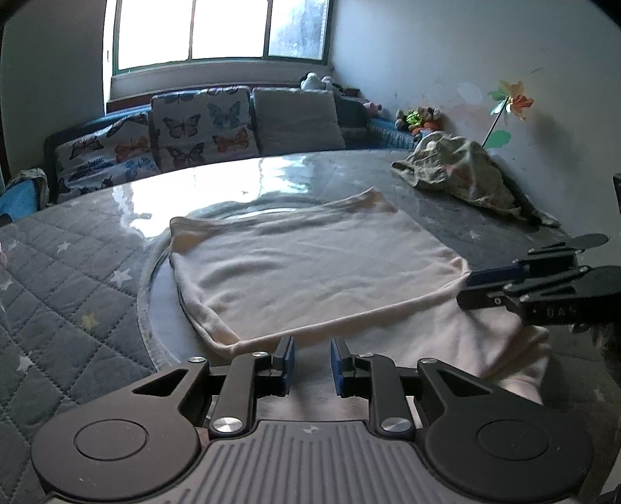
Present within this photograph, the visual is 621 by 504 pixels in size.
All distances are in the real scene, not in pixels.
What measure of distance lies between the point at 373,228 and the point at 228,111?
5.229 feet

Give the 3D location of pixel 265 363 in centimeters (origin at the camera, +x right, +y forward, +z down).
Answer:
(-1.7, 9.9, 3.3)

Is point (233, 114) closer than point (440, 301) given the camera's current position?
No

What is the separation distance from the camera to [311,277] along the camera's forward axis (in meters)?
0.265

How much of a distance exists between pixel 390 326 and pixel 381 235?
157mm

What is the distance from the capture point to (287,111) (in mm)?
1702

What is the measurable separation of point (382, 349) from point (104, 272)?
10.77 inches

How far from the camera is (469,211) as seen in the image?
443mm

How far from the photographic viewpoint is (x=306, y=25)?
2.157m

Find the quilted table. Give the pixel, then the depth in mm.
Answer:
(70, 295), 209 mm

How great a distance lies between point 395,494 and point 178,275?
0.250 m

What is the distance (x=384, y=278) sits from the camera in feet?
0.897

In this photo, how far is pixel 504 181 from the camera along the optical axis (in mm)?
507

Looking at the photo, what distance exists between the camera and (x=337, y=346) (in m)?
0.122

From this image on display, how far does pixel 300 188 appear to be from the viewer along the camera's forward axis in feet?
1.413

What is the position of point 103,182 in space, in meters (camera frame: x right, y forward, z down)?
(-1.071, 1.134, -0.459)

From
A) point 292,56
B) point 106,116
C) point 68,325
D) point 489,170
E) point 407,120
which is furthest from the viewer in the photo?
point 292,56

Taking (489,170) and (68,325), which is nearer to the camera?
(68,325)
